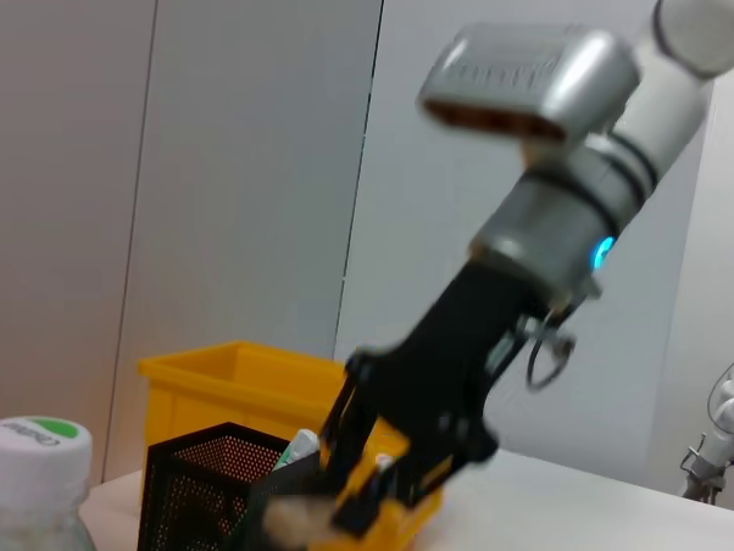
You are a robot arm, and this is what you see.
Camera distance of pixel (x=496, y=549)? Roughly is fine. -> 24 inches
depth of pixel (x=50, y=411)
Roughly is fine. -> 22 inches
In the actual world, pixel (x=427, y=541) is how far from pixel (x=496, y=549)? Roughly is fine. -> 2 inches
How far back from the lens is pixel (x=635, y=228)? Roughly is fine. -> 34 inches
